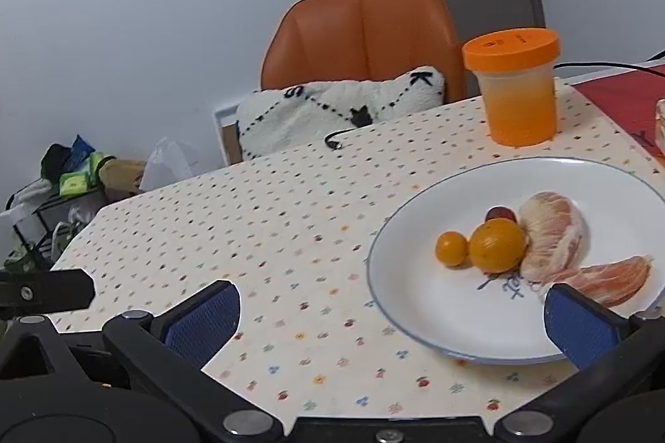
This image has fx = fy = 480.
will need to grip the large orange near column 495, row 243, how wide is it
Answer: 38 mm
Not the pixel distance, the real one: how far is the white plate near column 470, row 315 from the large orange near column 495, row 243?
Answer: 49 mm
